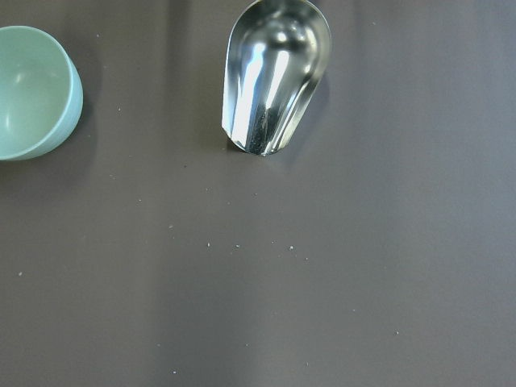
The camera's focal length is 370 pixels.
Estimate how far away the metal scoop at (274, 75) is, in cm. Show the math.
True size ≈ 8.7 cm
Endpoints: (226, 65), (316, 84)
Apparent size = √((316 − 226)² + (84 − 65)²) = 92 px
Distance from the camera = focal length × true size ÷ apparent size = 370 × 8.7 ÷ 92 = 35.0 cm
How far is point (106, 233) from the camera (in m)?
0.375
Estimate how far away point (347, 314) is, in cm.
34.1
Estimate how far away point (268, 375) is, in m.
0.340
